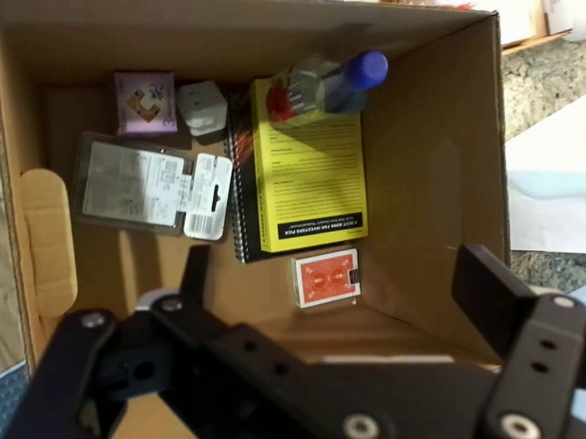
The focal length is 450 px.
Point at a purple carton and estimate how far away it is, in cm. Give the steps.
Pixel: (144, 101)
Endpoints: (144, 71), (147, 133)
Span in the image = sqrt((147 - 144)**2 + (133 - 71)**2) = 62 px
Actual span ~ 6.3 cm
Distance = focal length * actual span / span in the image = 450 * 6.3 / 62 = 45.7 cm
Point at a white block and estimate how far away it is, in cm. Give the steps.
Pixel: (202, 109)
Endpoints: (197, 82), (207, 136)
Span in the image = sqrt((207 - 197)**2 + (136 - 82)**2) = 55 px
Actual span ~ 6.1 cm
Distance = focal length * actual span / span in the image = 450 * 6.1 / 55 = 49.9 cm
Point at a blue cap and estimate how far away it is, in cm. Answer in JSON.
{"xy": [369, 70], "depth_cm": 37.2}
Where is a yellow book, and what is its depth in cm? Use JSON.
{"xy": [311, 176], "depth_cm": 56.2}
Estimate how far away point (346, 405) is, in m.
0.073
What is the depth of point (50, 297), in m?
0.316
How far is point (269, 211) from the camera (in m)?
0.548
